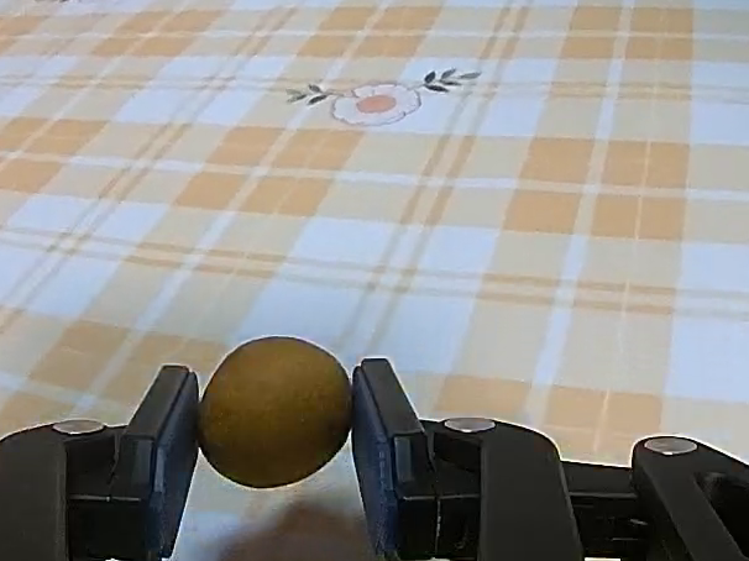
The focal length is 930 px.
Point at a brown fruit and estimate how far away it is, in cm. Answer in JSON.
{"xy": [277, 413], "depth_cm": 13.9}
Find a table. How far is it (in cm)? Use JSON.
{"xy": [689, 169], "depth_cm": 25.1}
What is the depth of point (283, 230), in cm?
27.0
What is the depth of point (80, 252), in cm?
28.2
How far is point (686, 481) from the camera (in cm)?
8.1
